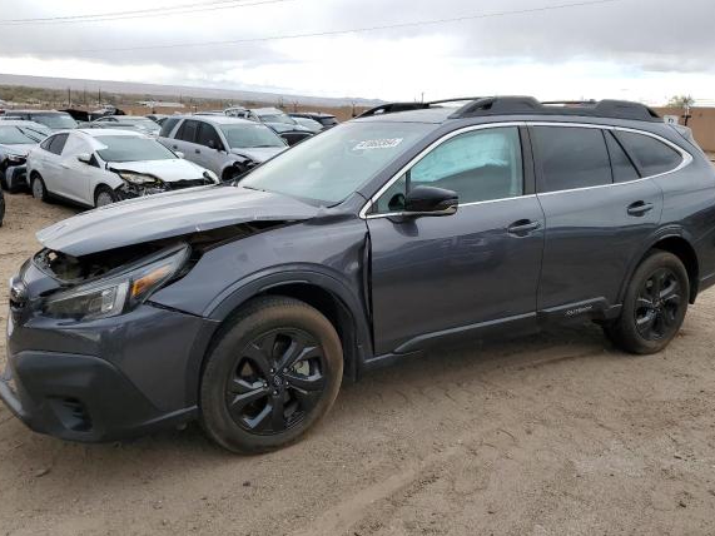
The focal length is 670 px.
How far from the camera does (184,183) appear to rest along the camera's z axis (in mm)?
10272

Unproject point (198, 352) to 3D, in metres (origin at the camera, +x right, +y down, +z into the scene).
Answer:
(-0.73, 0.39, 3.11)

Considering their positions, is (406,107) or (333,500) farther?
(406,107)

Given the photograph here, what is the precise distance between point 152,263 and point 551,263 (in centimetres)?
245

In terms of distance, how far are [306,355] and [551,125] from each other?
2.28m

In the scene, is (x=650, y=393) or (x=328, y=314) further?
(x=650, y=393)

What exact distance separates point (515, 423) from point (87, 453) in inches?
91.7

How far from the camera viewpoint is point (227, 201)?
386cm

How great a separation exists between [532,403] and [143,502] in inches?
91.0

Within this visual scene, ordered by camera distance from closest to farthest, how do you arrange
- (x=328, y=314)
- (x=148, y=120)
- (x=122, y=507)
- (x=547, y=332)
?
(x=122, y=507)
(x=328, y=314)
(x=547, y=332)
(x=148, y=120)

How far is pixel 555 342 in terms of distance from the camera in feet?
17.1

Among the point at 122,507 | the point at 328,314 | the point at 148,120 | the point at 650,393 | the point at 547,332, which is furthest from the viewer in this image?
the point at 148,120

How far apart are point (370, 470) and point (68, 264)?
184 cm

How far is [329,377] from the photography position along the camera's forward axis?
3.54 meters

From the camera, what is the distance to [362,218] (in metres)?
3.60

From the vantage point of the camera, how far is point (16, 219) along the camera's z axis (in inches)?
434

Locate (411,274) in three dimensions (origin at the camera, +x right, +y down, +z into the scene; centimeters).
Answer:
(29, 4, 367)

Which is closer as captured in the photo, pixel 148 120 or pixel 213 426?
pixel 213 426

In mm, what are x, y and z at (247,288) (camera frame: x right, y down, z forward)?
(-522, 98, 3192)

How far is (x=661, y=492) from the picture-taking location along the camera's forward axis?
3203 mm

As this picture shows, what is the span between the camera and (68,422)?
9.94ft

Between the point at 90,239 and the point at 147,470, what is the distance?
1.17 metres

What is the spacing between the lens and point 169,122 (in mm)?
14627
